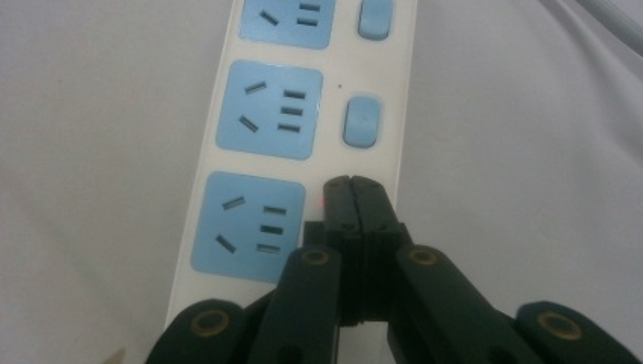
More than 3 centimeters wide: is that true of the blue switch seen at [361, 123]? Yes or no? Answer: No.
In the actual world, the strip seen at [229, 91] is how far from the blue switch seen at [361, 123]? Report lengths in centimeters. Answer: 4.9 centimeters.
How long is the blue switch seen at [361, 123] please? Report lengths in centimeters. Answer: 1.9 centimeters.
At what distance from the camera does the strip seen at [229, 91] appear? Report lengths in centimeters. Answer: 11.9 centimeters.
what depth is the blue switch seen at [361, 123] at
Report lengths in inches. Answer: 4.6 inches.
